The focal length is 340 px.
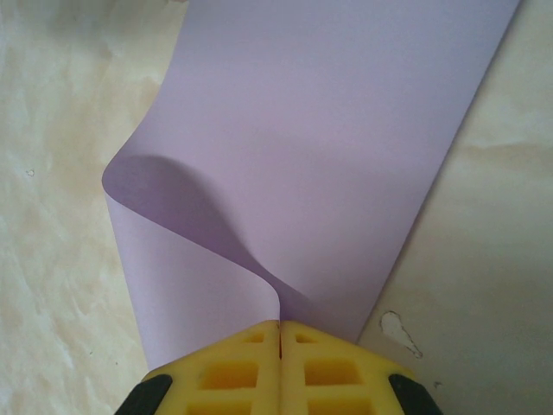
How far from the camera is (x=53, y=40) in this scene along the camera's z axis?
160mm

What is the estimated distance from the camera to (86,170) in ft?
0.47

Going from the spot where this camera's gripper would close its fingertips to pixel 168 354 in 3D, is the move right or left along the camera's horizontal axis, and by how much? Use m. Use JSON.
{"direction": "left", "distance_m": 0.036}

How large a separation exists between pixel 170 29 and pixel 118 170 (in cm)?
5.5

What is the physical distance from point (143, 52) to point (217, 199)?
6.9 centimetres

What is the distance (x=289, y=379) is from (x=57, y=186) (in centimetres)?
14.5

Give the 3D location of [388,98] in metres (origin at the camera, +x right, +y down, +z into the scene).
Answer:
(0.027, -0.028, 0.083)

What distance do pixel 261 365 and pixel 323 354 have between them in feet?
0.04

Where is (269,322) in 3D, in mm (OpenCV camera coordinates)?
(-2, 29, 88)

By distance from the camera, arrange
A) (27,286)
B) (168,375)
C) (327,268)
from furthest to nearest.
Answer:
(27,286) → (327,268) → (168,375)

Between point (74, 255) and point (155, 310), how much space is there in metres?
0.06

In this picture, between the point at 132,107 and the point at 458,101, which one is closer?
the point at 458,101

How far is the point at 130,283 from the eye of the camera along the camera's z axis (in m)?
0.12

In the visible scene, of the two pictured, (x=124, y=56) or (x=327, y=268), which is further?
(x=124, y=56)

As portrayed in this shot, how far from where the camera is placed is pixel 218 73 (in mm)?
110

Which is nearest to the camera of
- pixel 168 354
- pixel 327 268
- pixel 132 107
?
pixel 327 268

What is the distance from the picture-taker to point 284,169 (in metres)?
0.10

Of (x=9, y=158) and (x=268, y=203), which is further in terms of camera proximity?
(x=9, y=158)

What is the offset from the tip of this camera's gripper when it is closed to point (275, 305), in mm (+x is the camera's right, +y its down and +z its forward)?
(-1, -9, 1)

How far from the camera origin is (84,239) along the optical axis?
14.4 centimetres

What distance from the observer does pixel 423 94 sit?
0.260 feet

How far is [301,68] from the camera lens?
0.312ft

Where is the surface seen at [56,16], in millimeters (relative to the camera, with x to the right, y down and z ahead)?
(-104, -92, 159)

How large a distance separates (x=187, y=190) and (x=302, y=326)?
5.6cm

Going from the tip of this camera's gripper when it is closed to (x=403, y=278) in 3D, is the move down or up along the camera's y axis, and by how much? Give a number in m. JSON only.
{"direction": "up", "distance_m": 0.019}

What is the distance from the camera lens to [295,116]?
9.6cm

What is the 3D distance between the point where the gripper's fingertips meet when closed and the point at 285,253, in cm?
2.4
